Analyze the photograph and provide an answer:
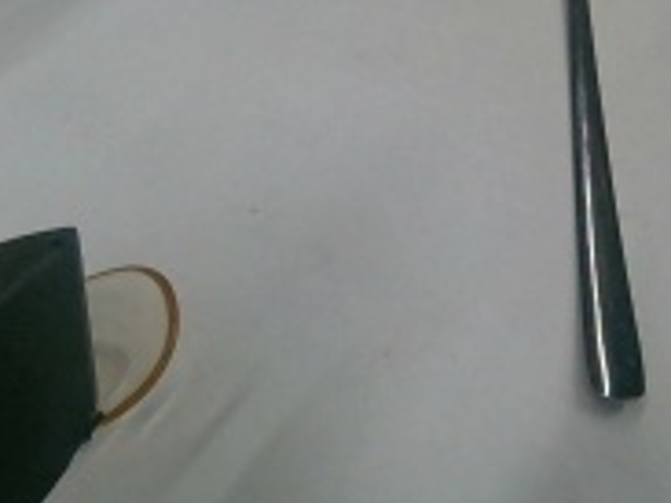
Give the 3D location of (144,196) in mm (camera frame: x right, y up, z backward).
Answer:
(-37, 11, -160)

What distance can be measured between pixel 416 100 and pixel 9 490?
13.0 centimetres

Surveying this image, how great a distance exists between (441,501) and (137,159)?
90 millimetres

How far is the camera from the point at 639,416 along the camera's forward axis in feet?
0.46

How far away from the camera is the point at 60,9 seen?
0.621ft

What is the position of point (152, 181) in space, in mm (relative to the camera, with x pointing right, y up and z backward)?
(-36, 14, -162)

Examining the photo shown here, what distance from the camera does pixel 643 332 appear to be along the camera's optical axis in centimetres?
14.9

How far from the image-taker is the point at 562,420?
13.8 cm

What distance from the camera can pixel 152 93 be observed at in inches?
6.94

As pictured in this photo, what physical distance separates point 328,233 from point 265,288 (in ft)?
0.06

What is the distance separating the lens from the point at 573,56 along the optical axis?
19.2 centimetres

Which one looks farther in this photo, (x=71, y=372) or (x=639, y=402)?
(x=639, y=402)

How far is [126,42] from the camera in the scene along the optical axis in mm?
184

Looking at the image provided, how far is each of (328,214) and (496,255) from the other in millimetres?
35

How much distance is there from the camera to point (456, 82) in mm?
184

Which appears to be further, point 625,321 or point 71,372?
point 625,321

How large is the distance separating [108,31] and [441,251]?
9.4 cm

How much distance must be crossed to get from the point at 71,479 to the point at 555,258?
96 millimetres

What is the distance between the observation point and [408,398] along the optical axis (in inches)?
5.48

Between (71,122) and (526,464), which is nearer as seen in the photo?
(526,464)

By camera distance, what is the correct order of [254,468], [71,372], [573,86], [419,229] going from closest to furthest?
[71,372], [254,468], [419,229], [573,86]

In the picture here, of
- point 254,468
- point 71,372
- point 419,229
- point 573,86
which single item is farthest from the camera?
point 573,86

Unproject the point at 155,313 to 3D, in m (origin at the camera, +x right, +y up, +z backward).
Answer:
(-0.031, -0.011, -0.146)
